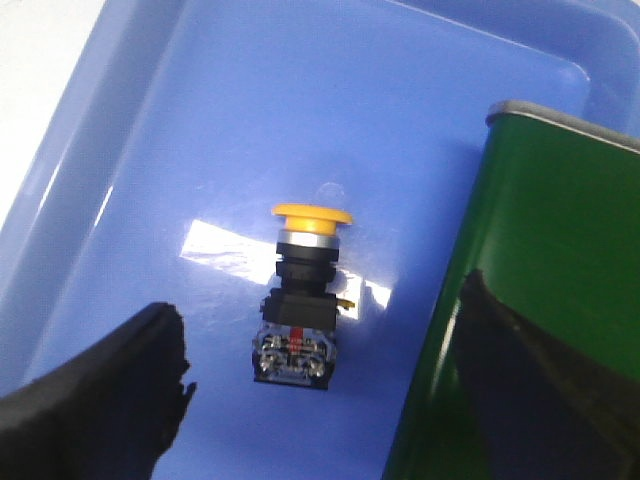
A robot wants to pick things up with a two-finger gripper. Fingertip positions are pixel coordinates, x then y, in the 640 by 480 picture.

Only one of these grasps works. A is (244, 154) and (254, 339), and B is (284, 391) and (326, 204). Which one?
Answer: B

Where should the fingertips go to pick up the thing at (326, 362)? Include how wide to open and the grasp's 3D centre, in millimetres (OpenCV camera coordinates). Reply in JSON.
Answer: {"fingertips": [[210, 317], [388, 264]], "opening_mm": 89, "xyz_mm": [-10, 35, 235]}

